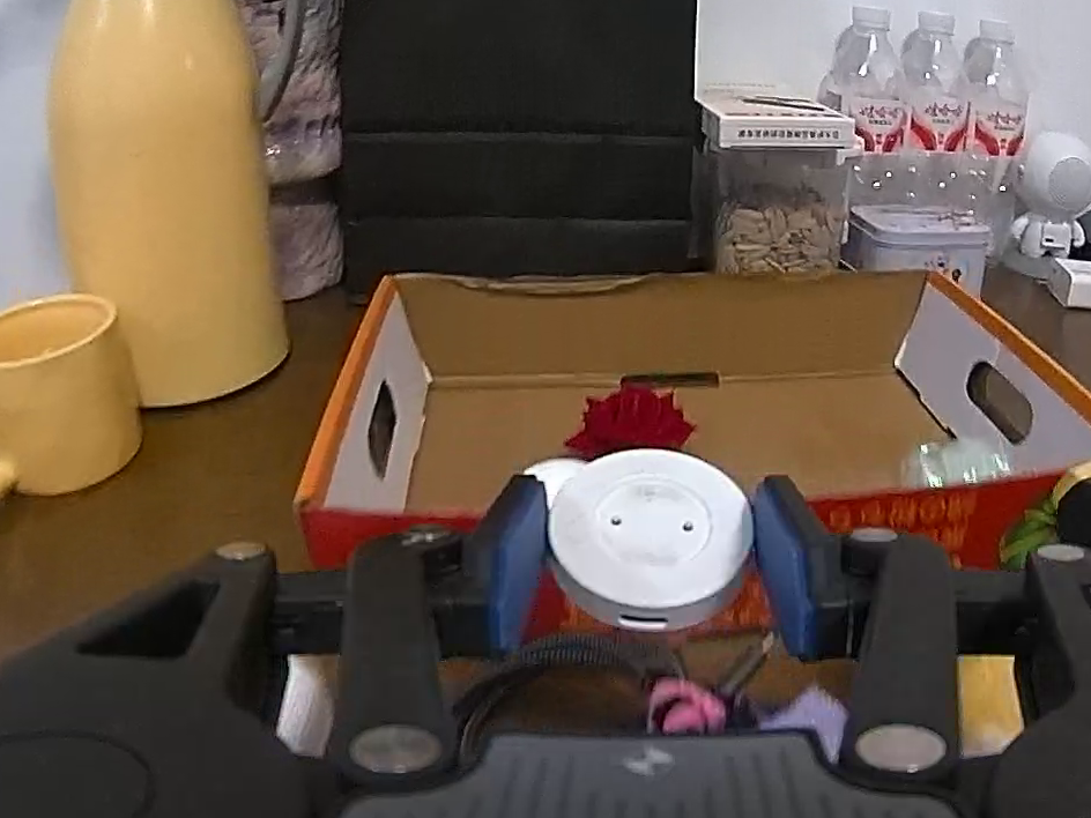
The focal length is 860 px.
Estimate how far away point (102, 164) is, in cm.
39.6
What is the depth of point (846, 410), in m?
0.48
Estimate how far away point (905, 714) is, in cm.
6.6
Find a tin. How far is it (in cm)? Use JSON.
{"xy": [917, 243], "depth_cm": 63.4}
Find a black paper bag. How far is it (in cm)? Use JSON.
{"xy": [522, 60], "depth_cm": 57.7}
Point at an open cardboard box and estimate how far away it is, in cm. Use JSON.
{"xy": [373, 384], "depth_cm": 37.8}
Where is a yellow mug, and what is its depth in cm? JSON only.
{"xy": [37, 395], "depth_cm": 33.7}
